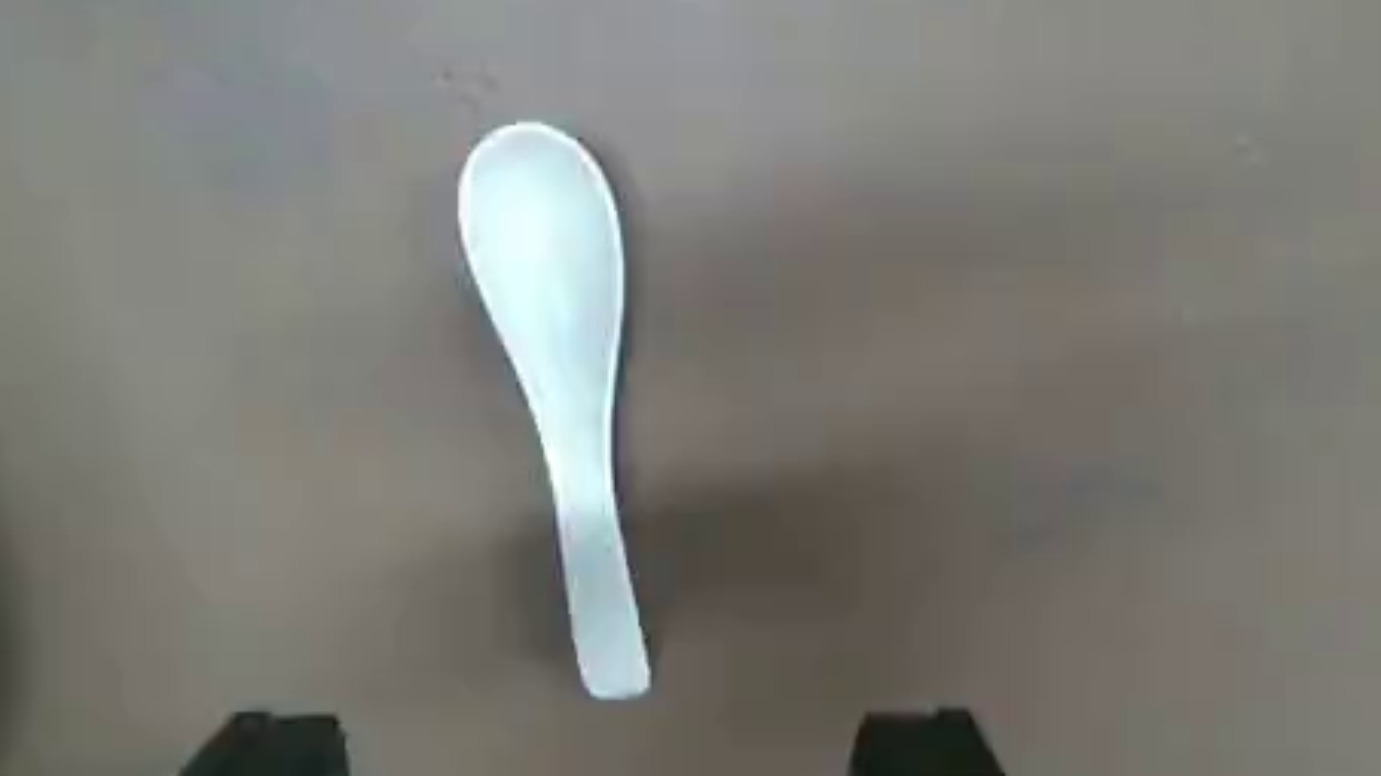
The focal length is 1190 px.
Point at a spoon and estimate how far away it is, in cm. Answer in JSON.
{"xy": [563, 389], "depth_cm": 28.3}
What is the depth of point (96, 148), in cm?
27.7
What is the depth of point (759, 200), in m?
0.28
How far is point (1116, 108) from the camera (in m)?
0.27
